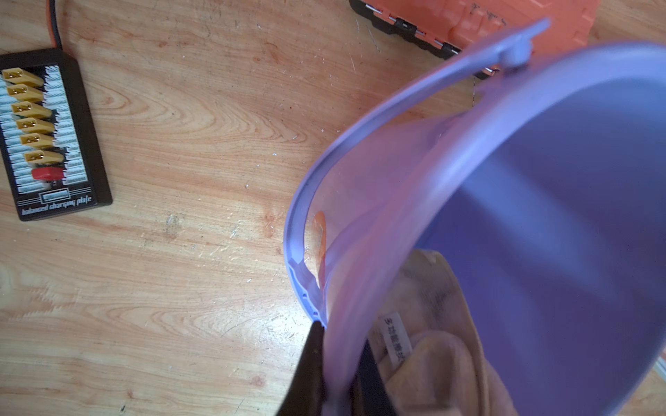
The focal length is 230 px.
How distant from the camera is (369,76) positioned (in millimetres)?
281

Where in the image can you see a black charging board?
[47,133]

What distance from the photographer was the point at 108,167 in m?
0.244

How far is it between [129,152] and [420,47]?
34.8 cm

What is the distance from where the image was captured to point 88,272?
242 millimetres

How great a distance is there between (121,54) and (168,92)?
5.7 cm

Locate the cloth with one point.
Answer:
[432,359]

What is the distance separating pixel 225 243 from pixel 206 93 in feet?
0.512

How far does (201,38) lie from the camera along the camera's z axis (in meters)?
0.255

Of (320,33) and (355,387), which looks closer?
(355,387)

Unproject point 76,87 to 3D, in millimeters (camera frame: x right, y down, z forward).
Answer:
(-260, -107, 233)

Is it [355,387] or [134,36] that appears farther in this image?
[134,36]

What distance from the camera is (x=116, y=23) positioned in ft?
0.800

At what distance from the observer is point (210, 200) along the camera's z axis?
0.257 meters

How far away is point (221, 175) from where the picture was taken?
0.259 meters

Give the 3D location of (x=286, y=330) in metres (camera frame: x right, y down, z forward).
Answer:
(-0.057, 0.139, 0.270)

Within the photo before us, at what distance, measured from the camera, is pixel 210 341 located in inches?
10.19

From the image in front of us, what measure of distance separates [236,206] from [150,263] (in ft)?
0.346
